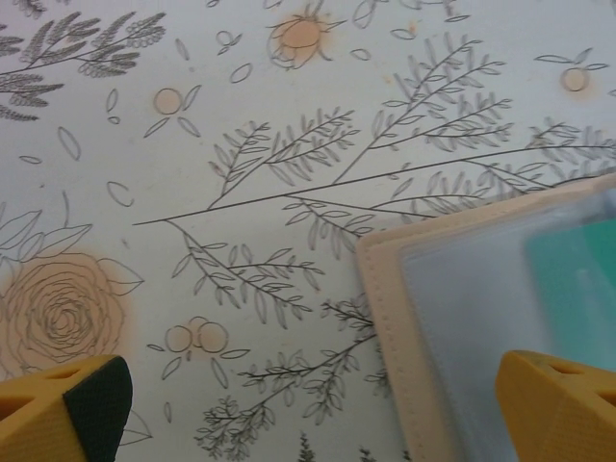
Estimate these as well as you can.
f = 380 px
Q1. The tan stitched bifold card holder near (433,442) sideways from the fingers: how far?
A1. 3.6 centimeters to the right

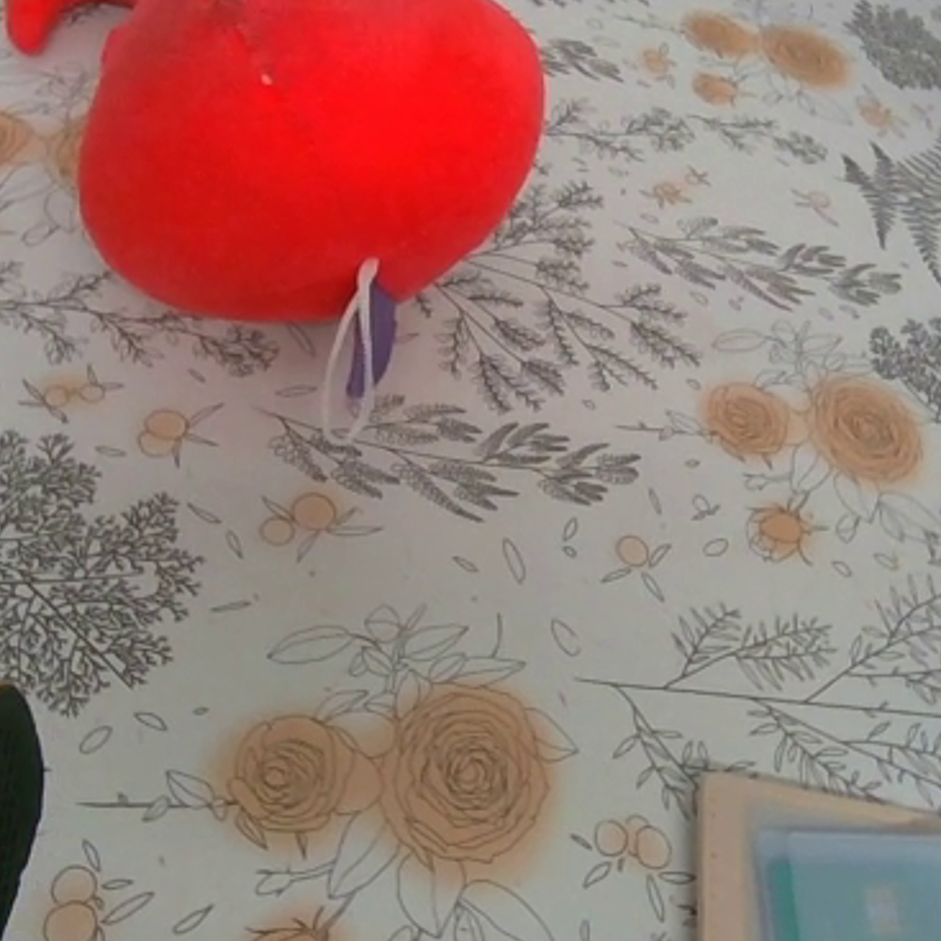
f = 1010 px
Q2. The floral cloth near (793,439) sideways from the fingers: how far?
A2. 9.0 centimeters to the right

